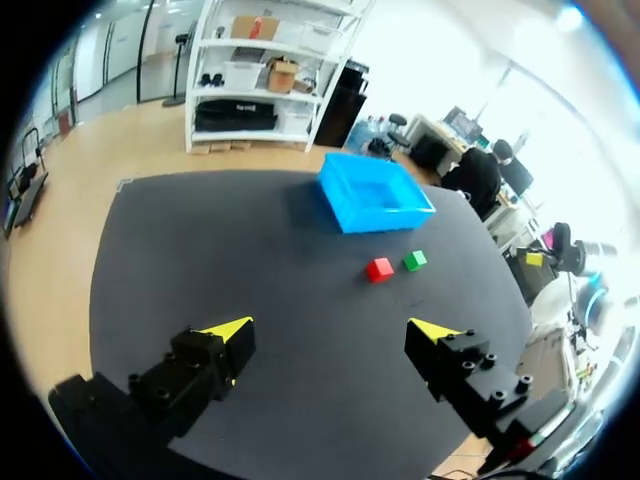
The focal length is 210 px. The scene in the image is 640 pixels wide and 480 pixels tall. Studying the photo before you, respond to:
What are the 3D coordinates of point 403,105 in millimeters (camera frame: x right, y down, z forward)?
(890, -1679, 2020)

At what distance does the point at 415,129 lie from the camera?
2357 mm

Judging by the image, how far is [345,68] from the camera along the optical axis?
1.428 meters

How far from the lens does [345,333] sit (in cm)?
27.9

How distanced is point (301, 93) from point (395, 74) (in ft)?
3.899

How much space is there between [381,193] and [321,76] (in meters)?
1.752

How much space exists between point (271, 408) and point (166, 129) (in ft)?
7.919

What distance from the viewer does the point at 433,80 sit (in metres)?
1.777

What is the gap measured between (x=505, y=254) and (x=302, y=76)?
8.217 ft

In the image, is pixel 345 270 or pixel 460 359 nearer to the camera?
pixel 460 359

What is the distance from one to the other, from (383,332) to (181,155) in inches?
72.57

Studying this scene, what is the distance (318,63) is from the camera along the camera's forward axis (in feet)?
4.769

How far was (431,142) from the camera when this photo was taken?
2334 millimetres

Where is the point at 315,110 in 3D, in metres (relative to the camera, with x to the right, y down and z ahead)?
(-0.128, -1.223, 1.635)

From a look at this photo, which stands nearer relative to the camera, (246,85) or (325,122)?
(246,85)

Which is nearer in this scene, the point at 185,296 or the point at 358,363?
the point at 185,296

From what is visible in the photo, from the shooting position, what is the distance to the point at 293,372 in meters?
0.225

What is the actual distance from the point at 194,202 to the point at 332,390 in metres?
0.364

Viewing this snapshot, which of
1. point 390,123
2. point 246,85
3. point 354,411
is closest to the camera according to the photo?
point 354,411

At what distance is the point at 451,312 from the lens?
37.1cm

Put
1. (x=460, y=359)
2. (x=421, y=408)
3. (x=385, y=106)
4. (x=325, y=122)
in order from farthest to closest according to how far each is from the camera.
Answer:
(x=385, y=106), (x=325, y=122), (x=421, y=408), (x=460, y=359)

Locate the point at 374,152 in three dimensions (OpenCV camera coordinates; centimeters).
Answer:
(45.5, -93.7, 196.1)

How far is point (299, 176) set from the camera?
44.3cm
